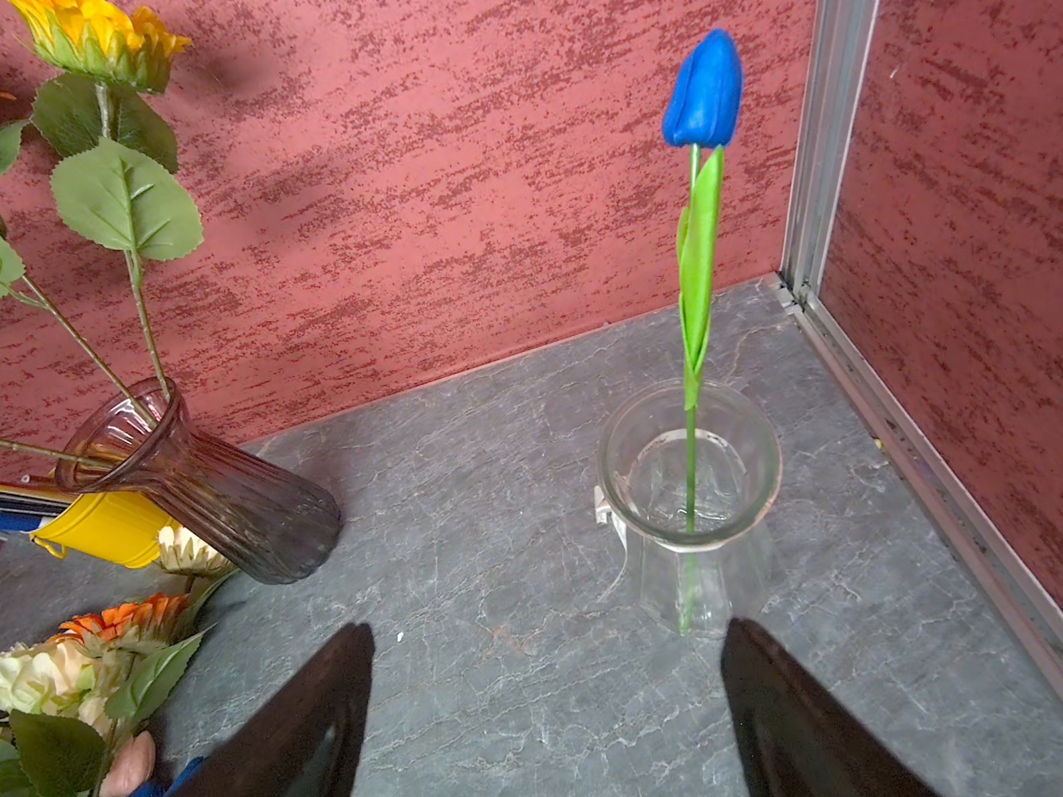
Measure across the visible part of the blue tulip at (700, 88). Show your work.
Actual span: about 2.8 cm
Opposite edges: (677, 83), (740, 97)
Span in the image = sqrt((740 - 677)^2 + (97 - 83)^2) = 65 px
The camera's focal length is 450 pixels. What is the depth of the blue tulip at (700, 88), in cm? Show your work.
Depth = focal length * actual span / span in the image = 450 * 2.8 / 65 = 19.4 cm
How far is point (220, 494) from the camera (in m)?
0.389
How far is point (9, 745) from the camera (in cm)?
41.6
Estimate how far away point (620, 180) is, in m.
0.455
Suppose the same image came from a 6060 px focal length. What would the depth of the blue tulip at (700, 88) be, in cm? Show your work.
Depth = focal length * actual span / span in the image = 6060 * 2.8 / 65 = 261.0 cm
